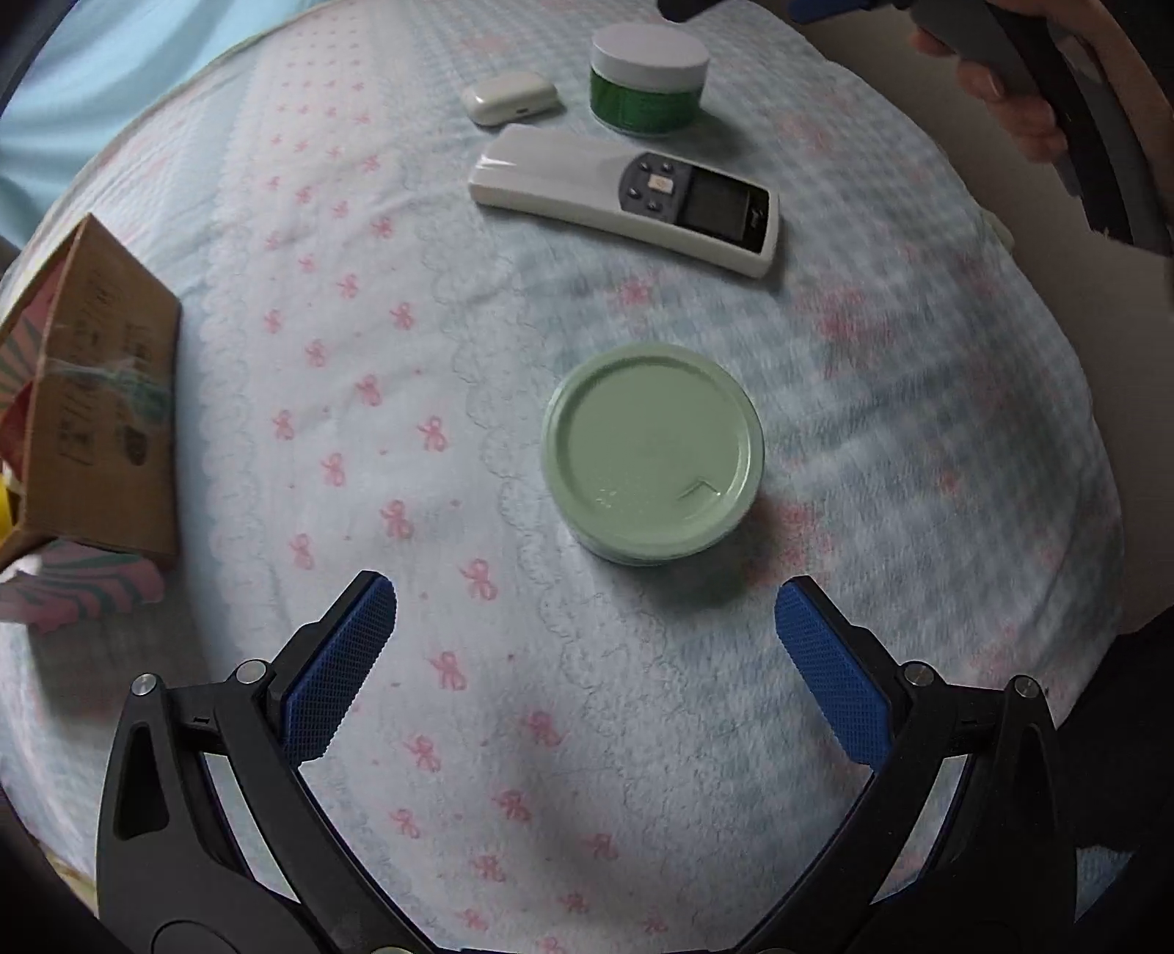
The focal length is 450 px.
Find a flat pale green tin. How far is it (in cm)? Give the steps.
Position in the image: (652, 452)
Edges: (613, 349), (692, 555)
Size in the image = sqrt((692 - 613)^2 + (555 - 349)^2) = 221 px
Real size ≈ 6.9 cm
Depth = focal length * real size / size in the image = 450 * 6.9 / 221 = 14.0 cm
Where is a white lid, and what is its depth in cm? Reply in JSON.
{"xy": [650, 74], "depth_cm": 17.9}
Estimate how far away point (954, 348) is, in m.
0.192
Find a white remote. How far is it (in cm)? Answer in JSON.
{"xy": [624, 195], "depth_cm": 19.2}
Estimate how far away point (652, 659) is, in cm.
15.3
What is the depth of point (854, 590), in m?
0.158
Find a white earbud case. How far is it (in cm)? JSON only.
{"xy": [513, 100], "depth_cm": 21.4}
